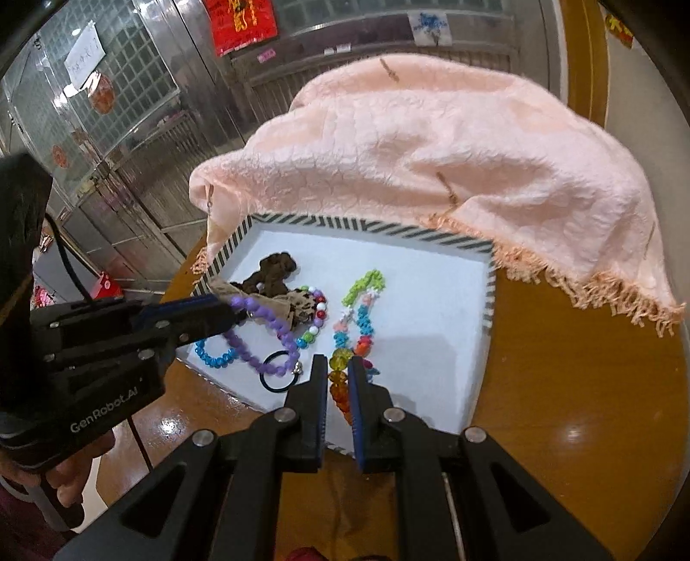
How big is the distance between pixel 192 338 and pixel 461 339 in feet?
0.715

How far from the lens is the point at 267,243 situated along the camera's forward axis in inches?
14.63

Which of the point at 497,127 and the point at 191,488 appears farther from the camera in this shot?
the point at 497,127

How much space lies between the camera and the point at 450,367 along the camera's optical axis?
0.213 m

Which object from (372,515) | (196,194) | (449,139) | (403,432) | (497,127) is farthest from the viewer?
(196,194)

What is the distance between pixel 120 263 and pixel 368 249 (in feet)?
7.084

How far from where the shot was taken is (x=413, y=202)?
0.315m

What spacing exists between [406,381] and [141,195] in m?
1.275

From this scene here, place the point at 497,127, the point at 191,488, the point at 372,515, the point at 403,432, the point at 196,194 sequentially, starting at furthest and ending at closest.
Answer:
1. the point at 196,194
2. the point at 497,127
3. the point at 372,515
4. the point at 403,432
5. the point at 191,488

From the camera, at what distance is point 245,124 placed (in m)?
0.576

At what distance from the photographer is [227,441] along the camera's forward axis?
65 millimetres

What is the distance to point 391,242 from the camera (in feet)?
0.983

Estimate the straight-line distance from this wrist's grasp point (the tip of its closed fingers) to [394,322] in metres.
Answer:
0.137

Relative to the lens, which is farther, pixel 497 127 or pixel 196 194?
pixel 196 194

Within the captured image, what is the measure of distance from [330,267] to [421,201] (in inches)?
5.75

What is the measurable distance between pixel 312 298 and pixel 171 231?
117.0 centimetres

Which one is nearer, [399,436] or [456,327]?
[399,436]

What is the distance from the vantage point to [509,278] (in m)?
0.246

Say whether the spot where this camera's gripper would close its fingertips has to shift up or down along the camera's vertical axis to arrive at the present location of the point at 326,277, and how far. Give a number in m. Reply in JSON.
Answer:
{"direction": "up", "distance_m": 0.057}

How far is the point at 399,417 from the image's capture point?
0.238 ft

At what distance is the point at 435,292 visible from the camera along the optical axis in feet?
0.843

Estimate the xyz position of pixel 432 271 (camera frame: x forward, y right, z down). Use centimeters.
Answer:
(27.1, 10.7, -2.5)

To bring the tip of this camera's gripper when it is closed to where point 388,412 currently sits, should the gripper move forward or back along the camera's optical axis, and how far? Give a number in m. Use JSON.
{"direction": "back", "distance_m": 0.054}

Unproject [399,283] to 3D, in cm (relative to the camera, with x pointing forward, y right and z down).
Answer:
(27.5, 7.0, -1.2)

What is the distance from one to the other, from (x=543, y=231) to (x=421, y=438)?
0.299m

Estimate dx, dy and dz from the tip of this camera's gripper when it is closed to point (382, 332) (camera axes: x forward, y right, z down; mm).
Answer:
(121, 46, 0)

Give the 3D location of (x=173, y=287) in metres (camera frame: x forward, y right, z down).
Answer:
(0.401, -0.280, -0.013)
